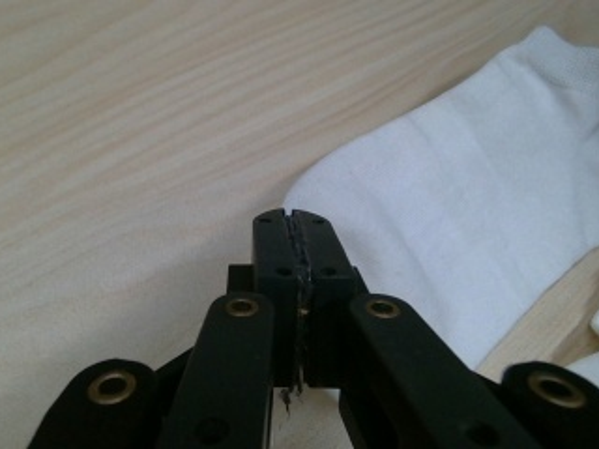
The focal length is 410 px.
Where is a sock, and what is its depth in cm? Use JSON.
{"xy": [470, 197], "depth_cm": 15.1}
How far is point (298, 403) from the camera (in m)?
0.111
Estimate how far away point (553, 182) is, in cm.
16.1
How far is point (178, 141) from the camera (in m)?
0.154
